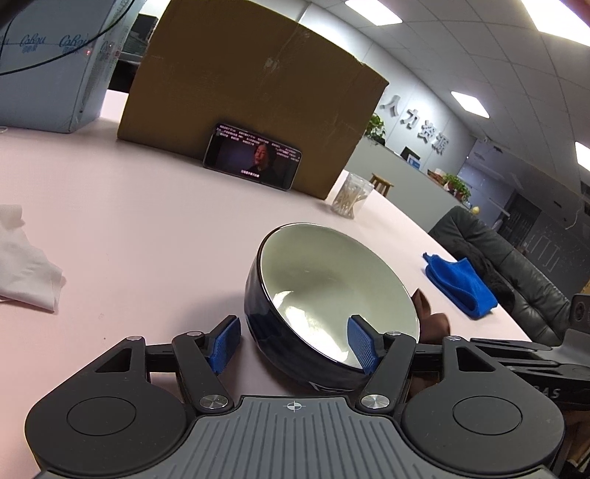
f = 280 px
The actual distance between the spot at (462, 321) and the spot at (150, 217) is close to 0.449 m.
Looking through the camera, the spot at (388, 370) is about 0.074 m away.
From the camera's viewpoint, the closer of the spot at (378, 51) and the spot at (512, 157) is the spot at (378, 51).
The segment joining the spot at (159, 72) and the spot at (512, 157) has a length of 6.386 m.
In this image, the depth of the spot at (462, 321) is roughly 0.373 m.
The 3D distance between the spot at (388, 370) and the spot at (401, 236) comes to 0.603 m.
